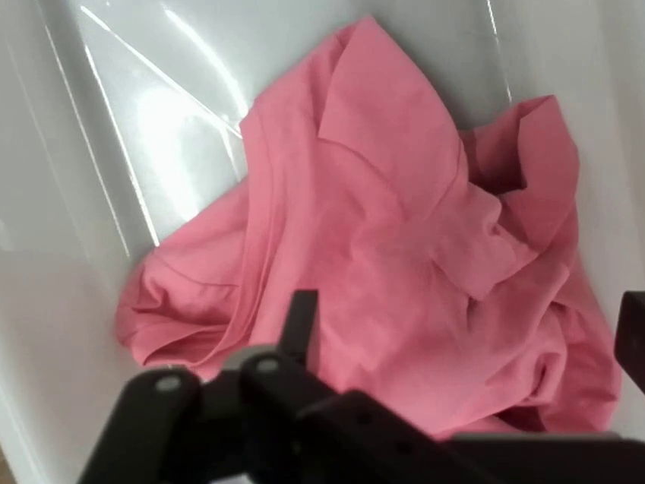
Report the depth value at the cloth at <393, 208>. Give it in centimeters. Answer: The cloth at <393, 208> sits about 25.5 cm away.
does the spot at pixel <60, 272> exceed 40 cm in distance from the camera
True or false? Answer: False
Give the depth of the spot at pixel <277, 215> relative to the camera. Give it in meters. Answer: About 0.276 m from the camera.
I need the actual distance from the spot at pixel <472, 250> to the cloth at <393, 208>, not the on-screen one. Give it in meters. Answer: roughly 0.041 m
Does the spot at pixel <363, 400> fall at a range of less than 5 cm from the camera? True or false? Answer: False
